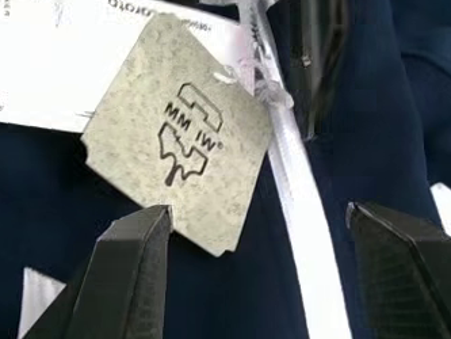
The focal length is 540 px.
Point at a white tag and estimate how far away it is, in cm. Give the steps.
Pixel: (178, 136)
Edges: (114, 80), (257, 180)
Size in pixels = sqrt((257 - 114)^2 + (180 - 80)^2) = 174 px
Real size: about 5.9 cm
Distance = focal length * real size / size in pixels = 540 * 5.9 / 174 = 18.3 cm
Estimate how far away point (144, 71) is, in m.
0.177
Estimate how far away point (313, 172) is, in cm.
19.6
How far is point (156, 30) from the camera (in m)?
0.185
